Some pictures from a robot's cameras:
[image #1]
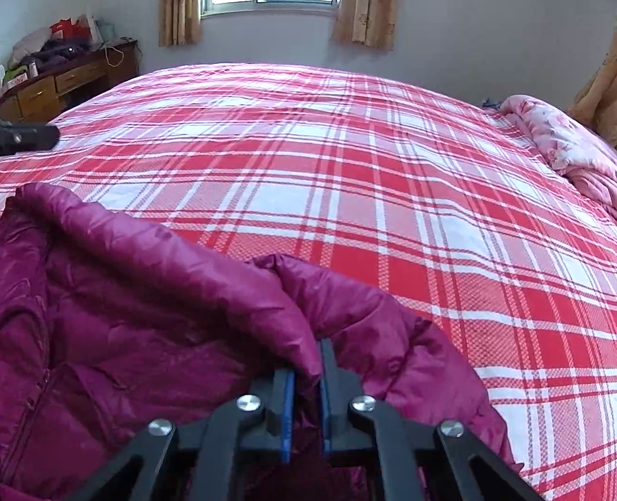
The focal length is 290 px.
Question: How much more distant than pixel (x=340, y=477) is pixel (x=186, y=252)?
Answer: approx. 1.7 inches

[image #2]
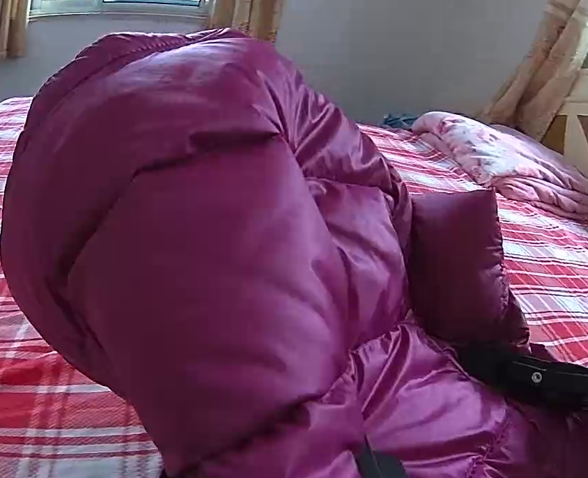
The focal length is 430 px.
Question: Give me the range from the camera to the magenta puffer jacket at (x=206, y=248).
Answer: approx. 3.1 inches

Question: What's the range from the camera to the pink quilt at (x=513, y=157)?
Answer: approx. 43.0 inches

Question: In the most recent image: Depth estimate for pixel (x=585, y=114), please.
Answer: approx. 48.6 inches

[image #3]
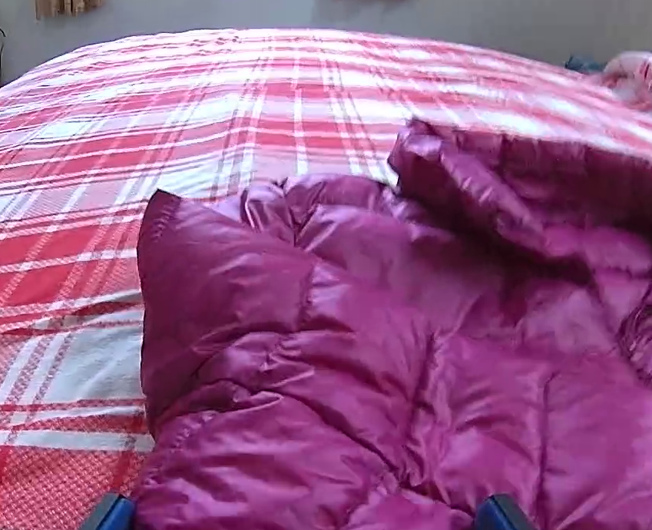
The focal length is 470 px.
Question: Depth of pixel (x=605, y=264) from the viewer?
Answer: approx. 9.0 inches

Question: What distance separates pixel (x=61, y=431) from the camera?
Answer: approx. 5.6 inches

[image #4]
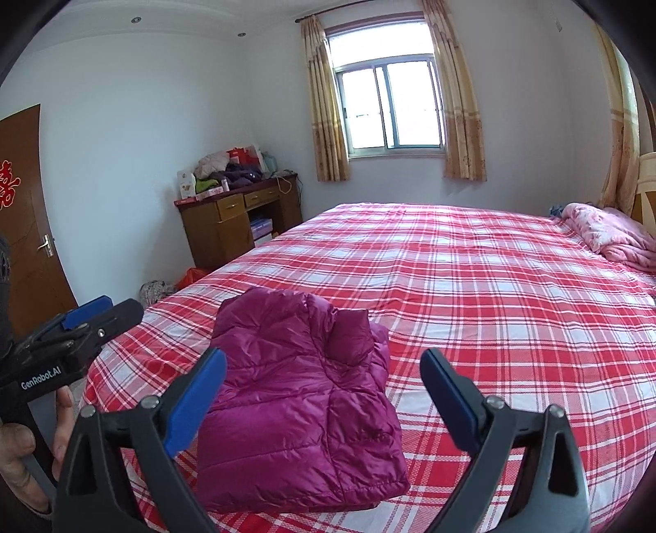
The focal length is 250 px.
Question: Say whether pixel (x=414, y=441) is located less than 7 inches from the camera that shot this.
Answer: nope

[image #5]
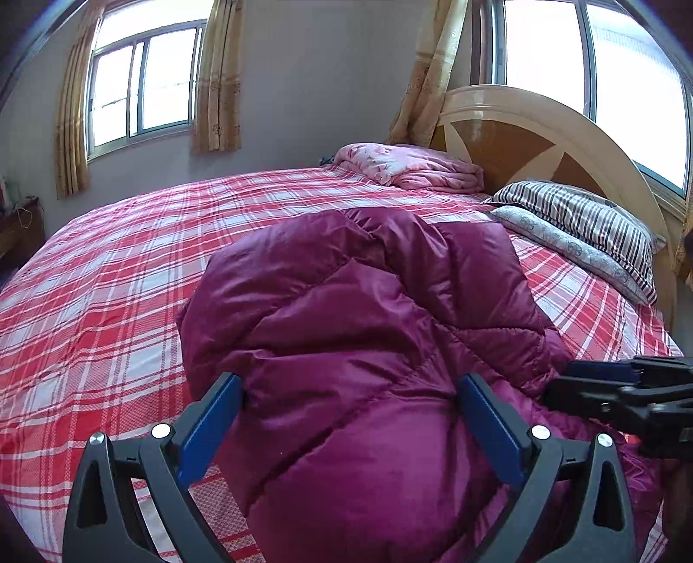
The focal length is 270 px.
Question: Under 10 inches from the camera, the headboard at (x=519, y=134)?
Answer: nope

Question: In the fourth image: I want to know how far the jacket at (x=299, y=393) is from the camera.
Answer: approx. 8.6 inches

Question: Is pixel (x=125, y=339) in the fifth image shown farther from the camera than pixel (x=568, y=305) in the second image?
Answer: nope

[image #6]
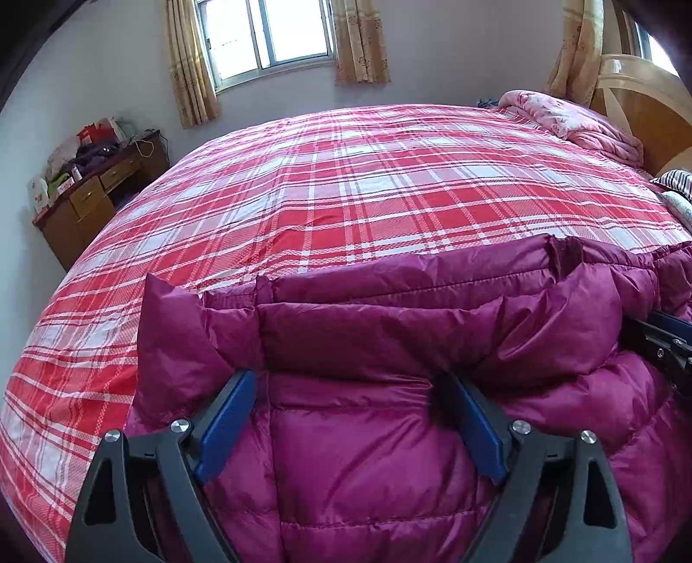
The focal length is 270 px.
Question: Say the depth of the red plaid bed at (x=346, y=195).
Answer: approx. 11.7 inches

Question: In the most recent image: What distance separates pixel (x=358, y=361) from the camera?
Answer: approx. 4.1 inches

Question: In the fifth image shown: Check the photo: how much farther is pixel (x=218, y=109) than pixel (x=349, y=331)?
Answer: approx. 48.0 inches

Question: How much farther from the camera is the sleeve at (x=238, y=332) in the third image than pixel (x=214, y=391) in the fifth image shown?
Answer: 1.4 inches

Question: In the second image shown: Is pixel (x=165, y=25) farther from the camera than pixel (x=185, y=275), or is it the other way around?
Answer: pixel (x=165, y=25)

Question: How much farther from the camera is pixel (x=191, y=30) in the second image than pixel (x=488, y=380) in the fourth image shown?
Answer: 66.9 inches

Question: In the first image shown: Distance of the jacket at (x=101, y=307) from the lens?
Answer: approx. 4.9 inches

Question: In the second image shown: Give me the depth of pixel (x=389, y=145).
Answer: approx. 49.4 inches

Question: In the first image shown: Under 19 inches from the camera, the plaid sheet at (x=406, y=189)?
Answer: yep

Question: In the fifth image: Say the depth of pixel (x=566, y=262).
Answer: approx. 18.7 inches

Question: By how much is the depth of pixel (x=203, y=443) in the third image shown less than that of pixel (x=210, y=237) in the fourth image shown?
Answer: 72.7 inches

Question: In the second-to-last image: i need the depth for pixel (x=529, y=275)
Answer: approx. 16.0 inches

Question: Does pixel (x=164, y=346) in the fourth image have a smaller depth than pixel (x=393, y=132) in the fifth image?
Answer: yep

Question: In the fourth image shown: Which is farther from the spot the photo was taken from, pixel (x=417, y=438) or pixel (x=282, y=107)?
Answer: pixel (x=282, y=107)

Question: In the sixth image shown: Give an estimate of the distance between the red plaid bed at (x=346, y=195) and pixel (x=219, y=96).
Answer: approx. 81.1 inches

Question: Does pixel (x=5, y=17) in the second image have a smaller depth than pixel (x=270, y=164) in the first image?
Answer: nope

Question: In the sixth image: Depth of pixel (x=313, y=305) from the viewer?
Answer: approx. 4.2 inches

